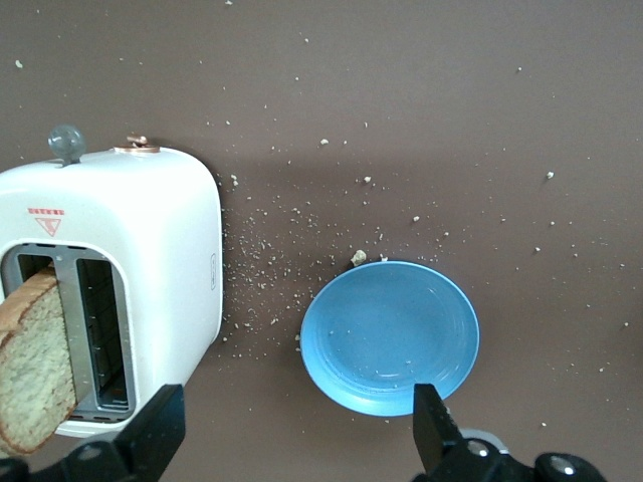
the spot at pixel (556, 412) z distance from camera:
48 cm
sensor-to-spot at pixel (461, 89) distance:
37 cm
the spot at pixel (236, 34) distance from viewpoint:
36 cm
